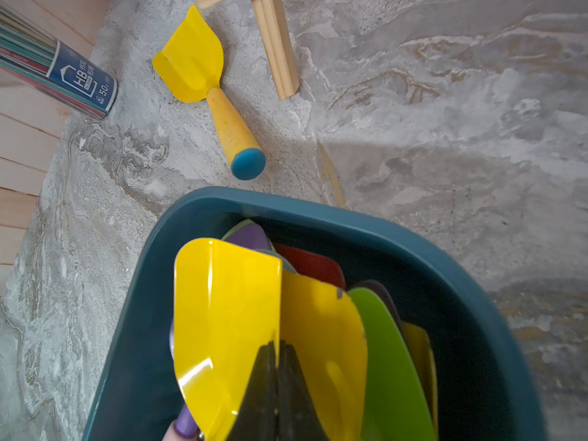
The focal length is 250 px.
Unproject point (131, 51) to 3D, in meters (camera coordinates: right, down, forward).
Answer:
(-0.240, -0.232, 0.344)

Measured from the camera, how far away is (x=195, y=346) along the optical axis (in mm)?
108

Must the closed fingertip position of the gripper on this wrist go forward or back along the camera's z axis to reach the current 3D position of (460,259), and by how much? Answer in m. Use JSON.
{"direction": "forward", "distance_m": 0.032}

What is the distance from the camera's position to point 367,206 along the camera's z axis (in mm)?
152

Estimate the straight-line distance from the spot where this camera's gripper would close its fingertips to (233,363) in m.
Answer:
0.021

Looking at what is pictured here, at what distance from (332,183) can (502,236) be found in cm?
8.9

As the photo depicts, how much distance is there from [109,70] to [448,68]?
0.461 meters

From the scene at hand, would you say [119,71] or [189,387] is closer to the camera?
[189,387]

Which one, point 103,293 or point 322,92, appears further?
point 103,293

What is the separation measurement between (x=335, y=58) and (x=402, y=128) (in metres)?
0.076

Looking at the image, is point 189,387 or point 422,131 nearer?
point 189,387

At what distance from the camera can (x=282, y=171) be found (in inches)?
7.25

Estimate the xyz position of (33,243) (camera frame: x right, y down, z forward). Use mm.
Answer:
(-424, 35, 373)

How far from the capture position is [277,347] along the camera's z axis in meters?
0.085

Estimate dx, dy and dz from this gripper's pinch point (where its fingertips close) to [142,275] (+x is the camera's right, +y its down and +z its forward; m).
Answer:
(-0.080, -0.021, 0.038)

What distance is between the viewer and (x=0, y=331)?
366 mm

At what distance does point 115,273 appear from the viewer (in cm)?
25.5

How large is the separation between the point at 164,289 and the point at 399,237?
0.441ft

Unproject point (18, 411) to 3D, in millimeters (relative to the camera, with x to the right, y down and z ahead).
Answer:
(-350, 227, 292)

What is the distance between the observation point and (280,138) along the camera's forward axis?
0.191 metres

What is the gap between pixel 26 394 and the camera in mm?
291

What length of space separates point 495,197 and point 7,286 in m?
0.653

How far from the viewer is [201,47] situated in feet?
0.791

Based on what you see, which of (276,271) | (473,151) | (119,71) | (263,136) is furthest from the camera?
(119,71)

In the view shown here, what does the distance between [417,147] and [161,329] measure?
0.183 m

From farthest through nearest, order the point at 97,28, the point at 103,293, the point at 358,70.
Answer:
the point at 97,28
the point at 103,293
the point at 358,70

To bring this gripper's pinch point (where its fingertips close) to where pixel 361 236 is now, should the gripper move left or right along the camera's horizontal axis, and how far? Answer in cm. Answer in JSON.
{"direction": "right", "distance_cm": 3.1}
